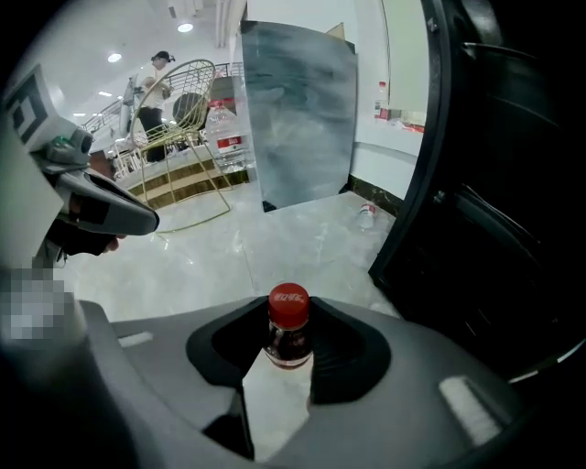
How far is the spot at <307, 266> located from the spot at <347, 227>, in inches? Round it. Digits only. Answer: 10
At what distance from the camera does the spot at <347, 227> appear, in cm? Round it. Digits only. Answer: 55
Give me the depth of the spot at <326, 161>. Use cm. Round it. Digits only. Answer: 65
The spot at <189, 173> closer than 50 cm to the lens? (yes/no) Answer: No.
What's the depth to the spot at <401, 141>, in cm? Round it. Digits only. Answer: 44
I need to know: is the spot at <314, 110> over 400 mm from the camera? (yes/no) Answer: Yes.
